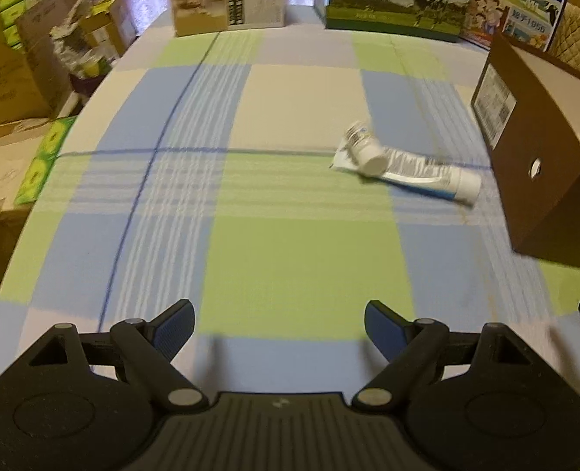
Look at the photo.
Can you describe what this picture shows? A black gripper faces a table with a pastel checked covering, where two small whitish cylindrical items lie near a brown box, with more packages around the far and left edges.
I'd like to know how much farther the tube @ 427,176 is than the spot at 204,365 from where the camera is. 8.0 cm
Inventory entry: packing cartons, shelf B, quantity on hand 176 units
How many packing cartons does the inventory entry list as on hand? The entry lists 176 units on hand.
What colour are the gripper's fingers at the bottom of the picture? Black.
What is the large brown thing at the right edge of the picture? It looks like a cardboard box.
